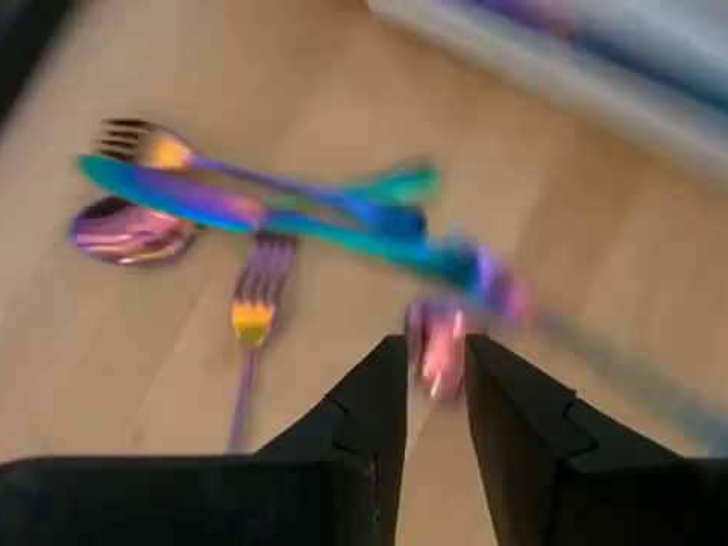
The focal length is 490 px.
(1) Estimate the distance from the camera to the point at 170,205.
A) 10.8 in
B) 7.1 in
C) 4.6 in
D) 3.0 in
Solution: A)
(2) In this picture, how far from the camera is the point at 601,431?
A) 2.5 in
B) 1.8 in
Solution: A)
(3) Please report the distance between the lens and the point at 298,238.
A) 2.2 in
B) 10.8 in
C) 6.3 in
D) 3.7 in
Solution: B)
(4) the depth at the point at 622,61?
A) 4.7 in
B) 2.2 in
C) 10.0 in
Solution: C)
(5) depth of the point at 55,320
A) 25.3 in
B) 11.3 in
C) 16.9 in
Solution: B)
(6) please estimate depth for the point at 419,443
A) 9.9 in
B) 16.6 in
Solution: A)
